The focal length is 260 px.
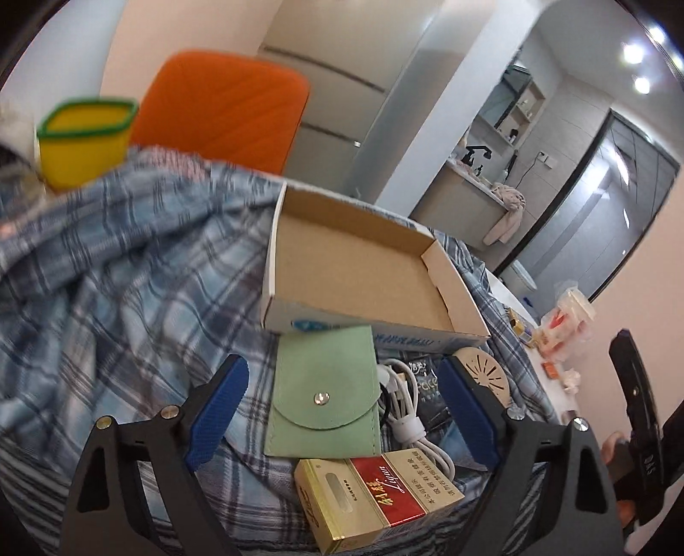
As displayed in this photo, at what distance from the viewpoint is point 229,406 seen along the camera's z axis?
0.265 feet

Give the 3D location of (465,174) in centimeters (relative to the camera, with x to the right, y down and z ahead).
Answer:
(67.6, -60.1, 121.7)

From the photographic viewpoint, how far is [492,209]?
146.5cm

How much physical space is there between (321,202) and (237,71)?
0.328m

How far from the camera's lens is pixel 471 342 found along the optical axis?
25.1cm

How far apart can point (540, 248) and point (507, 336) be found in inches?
128.80

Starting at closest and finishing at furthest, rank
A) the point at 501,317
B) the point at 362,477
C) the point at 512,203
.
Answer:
the point at 362,477, the point at 501,317, the point at 512,203

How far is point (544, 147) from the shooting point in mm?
1383

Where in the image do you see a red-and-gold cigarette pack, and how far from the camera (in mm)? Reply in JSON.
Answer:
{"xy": [376, 496], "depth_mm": 103}

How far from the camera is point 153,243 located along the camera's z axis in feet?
0.587

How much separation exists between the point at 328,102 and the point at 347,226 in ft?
2.408

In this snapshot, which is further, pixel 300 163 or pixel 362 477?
pixel 300 163

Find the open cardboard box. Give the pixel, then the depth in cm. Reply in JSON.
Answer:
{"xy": [355, 274], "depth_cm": 29.3}

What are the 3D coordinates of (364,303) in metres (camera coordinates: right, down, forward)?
(0.025, 0.018, 0.268)

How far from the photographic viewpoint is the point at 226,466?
0.352 ft

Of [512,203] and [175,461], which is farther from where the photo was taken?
[512,203]

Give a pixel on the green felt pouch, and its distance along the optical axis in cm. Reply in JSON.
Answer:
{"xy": [326, 396], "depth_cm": 15.2}

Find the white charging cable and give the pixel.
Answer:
[406,411]

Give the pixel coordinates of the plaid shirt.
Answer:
(107,300)

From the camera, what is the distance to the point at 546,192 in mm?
1428

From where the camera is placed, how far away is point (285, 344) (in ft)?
0.617

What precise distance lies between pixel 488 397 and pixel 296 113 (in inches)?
18.72
